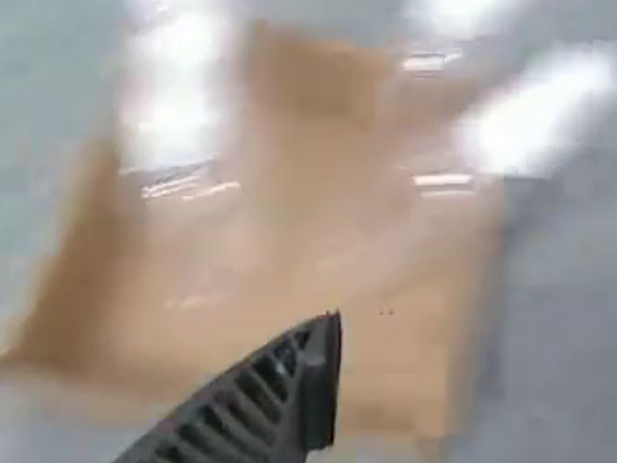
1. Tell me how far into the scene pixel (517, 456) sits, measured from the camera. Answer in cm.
About 34.4 cm
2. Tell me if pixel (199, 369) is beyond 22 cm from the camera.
Yes
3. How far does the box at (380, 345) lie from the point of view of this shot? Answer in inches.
About 14.8 in
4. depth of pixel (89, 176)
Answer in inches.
About 15.1 in
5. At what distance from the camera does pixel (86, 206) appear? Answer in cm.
About 38.2 cm
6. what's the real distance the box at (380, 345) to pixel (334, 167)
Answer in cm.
About 9.9 cm
